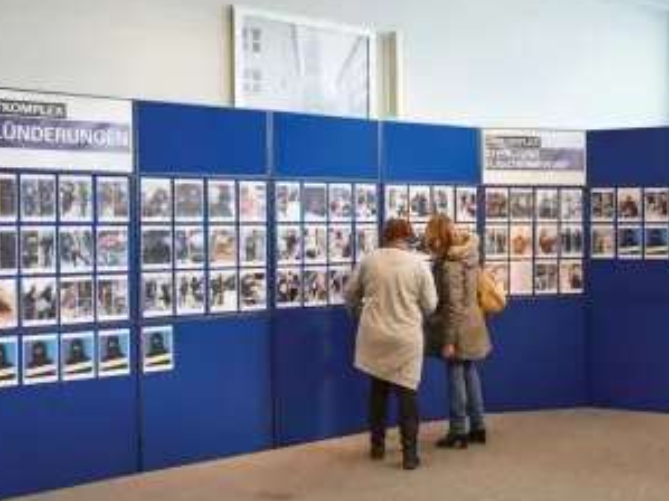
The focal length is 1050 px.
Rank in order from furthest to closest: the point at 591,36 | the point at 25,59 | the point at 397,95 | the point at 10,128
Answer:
the point at 591,36 > the point at 397,95 > the point at 25,59 > the point at 10,128

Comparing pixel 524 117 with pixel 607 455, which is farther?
pixel 524 117

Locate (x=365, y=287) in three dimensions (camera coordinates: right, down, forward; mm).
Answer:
(182, 212, 6059)

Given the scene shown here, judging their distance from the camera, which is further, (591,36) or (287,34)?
(591,36)

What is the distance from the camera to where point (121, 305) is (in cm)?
591

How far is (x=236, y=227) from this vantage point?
6365mm

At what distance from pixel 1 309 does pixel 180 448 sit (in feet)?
4.35

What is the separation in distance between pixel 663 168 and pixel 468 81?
242 cm

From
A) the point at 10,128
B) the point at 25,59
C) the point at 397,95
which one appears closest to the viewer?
the point at 10,128

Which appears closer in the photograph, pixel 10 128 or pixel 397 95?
pixel 10 128

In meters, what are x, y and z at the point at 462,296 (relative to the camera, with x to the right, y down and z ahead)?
(0.77, 0.28, 6.34)

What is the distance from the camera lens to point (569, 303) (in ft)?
25.1

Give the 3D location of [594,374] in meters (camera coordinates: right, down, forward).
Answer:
(1.94, 0.93, 7.74)

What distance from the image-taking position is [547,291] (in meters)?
7.59

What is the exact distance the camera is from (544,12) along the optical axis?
9767 millimetres

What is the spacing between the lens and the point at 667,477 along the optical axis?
5473 mm

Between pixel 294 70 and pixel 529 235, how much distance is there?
219 centimetres

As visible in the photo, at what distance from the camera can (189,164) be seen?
6.15 meters

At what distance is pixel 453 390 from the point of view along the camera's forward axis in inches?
252

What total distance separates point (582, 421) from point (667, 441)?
0.84 metres

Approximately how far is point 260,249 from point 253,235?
0.09 meters

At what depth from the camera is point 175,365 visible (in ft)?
20.1

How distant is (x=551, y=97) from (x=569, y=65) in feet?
1.29
